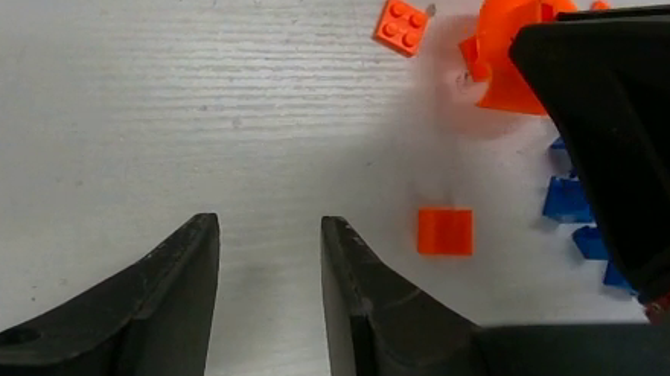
Relative to the small orange square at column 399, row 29, is the gripper on the right or the left in this photo? Return JSON. Answer: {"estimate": "left"}
Is the orange brick at column 443, row 230 to be moved right or left in the image to line up with the gripper, which stays still? Return JSON. Answer: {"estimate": "left"}
Moving the small orange square toward the orange brick at column 443, row 230: up or down, as seen in the picture? Return JSON. Answer: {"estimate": "down"}
